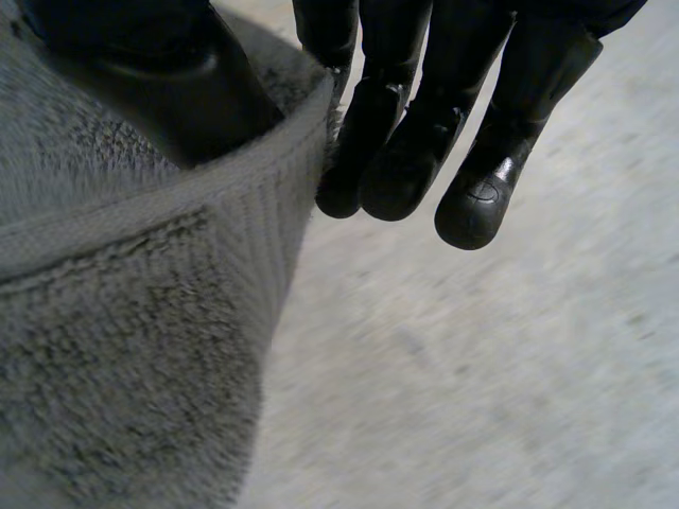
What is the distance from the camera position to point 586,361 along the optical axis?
56.3 cm

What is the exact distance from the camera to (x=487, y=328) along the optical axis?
0.57m

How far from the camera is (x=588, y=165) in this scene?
67.2 centimetres

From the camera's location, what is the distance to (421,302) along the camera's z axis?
1.921 feet

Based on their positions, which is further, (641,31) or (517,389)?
(641,31)

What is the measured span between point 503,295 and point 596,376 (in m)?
0.16

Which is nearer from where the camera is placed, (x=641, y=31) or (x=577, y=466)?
(x=577, y=466)

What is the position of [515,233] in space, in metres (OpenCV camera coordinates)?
(0.269, -0.026, 0.626)

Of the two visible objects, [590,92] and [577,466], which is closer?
[577,466]

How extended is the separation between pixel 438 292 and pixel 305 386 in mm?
225

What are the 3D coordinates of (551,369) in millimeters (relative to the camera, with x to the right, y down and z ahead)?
(289, 159, 558)

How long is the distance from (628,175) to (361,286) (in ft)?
1.56

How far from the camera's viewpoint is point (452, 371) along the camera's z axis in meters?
0.55

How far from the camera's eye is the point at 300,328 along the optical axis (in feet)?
1.86

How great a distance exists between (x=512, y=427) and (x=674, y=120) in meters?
0.60

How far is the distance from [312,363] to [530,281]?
0.33 meters

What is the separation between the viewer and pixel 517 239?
2.046 ft

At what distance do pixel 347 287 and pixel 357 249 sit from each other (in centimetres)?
5.9

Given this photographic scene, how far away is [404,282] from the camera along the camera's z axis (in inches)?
23.42

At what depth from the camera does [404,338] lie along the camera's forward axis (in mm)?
567

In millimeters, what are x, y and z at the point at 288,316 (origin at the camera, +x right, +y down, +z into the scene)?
(-65, 90, 575)
